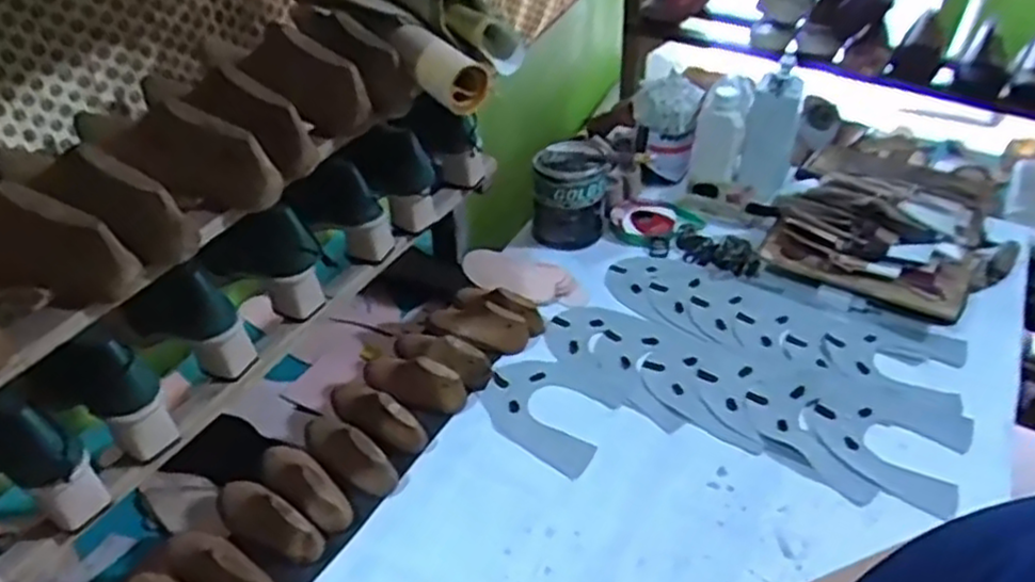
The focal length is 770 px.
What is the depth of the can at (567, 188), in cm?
114.9
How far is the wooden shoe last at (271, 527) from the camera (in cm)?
78.3
